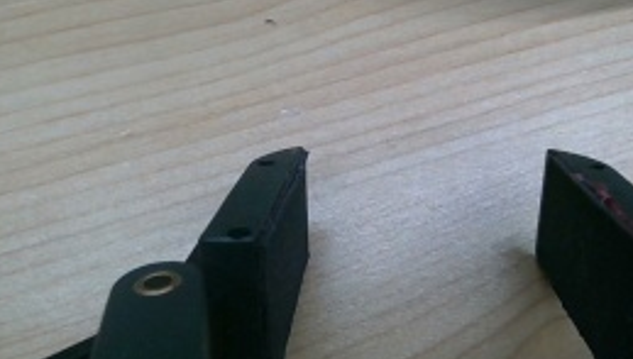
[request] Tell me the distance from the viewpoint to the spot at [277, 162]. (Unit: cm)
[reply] 9.1 centimetres.
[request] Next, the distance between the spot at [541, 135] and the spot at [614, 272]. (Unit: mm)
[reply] It's about 58 millimetres.
